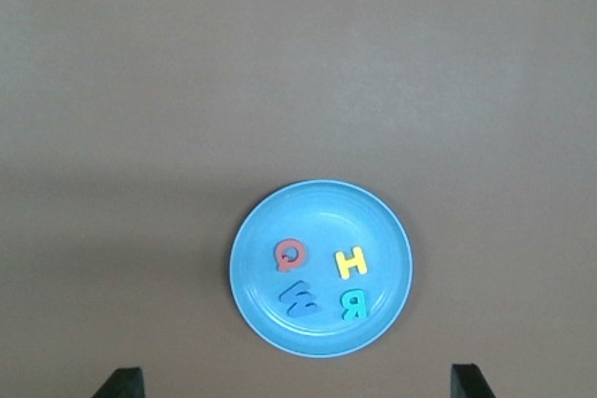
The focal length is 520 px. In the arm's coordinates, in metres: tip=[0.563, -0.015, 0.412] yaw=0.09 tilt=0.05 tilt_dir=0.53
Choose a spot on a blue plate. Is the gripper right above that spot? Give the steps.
Blue plate: pixel (311, 211)
Going straight down, the gripper lands at: (304, 203)
Gap right in the picture: about 0.007 m
Gap up in the picture: about -0.010 m
Picture right, in the arm's axes = (cos(yaw), sin(yaw)) = (cos(0.09), sin(0.09)) = (0.996, 0.090)
Picture up, in the arm's axes = (-sin(yaw), cos(yaw)) = (-0.090, 0.996)
Move = gap right * picture right + gap up * picture up = 0.007 * (0.996, 0.090) + (-0.010) * (-0.090, 0.996) = (0.008, -0.009) m
New position = tip + move = (0.563, -0.015) + (0.008, -0.009) = (0.571, -0.024) m
Length of the move = sqrt(0.008^2 + (-0.009)^2) = 0.012 m
Lined up (within 0.02 m)? 0.012 < 0.02, so yes
